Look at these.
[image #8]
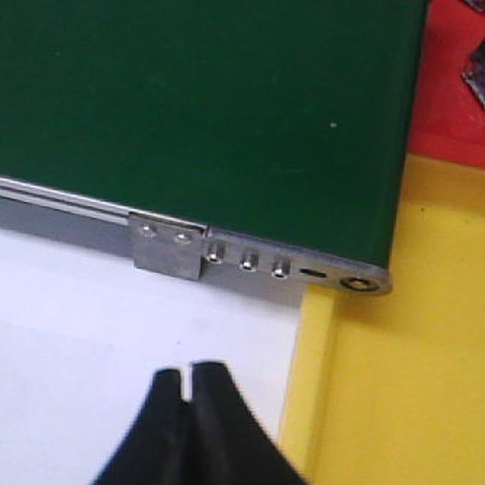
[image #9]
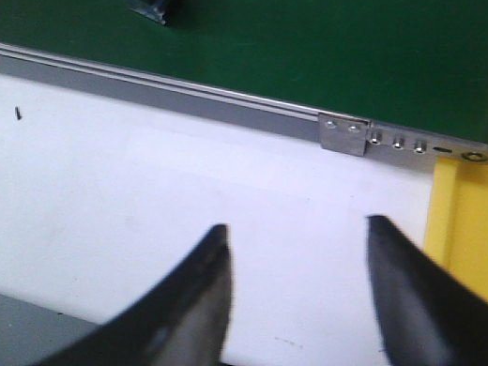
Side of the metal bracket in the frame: right.
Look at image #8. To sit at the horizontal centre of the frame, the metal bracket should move right.
